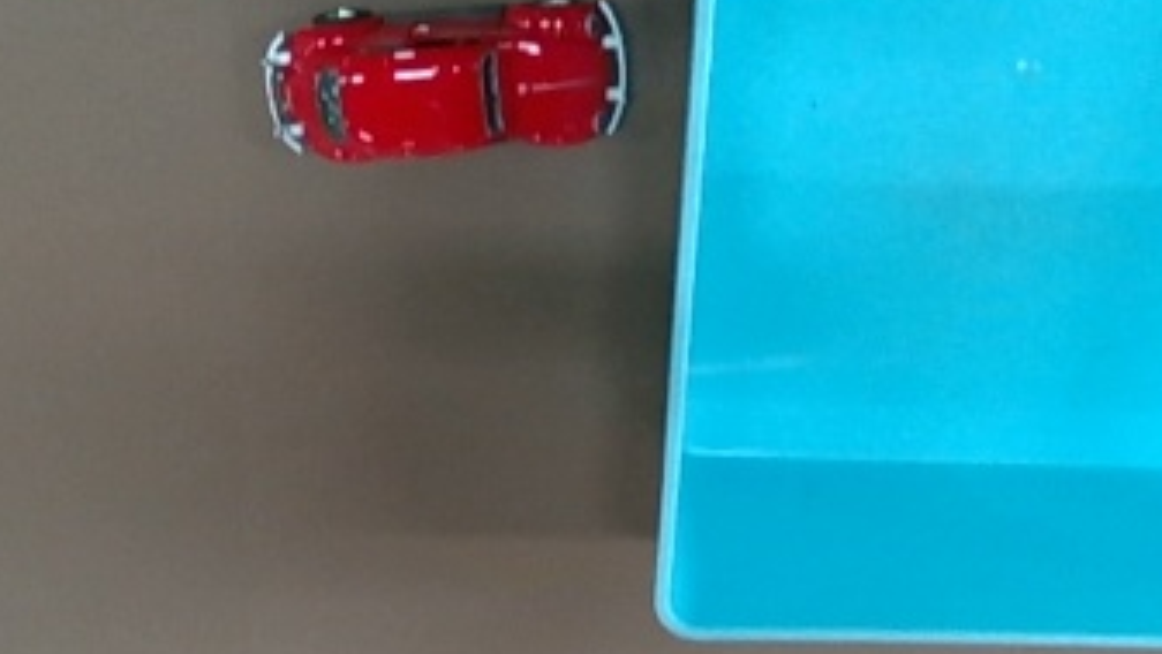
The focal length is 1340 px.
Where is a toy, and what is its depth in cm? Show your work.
Location: (447, 84)
Edges: (268, 93), (627, 69)
Apparent span = sqrt((627 - 268)**2 + (93 - 69)**2) = 360 px
Actual span ~ 11.7 cm
Depth = focal length * actual span / apparent span = 1340 * 11.7 / 360 = 43.5 cm
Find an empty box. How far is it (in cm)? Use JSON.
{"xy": [1084, 12], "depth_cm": 43.6}
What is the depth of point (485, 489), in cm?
52.2
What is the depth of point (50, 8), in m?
0.438
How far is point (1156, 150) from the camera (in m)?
0.457
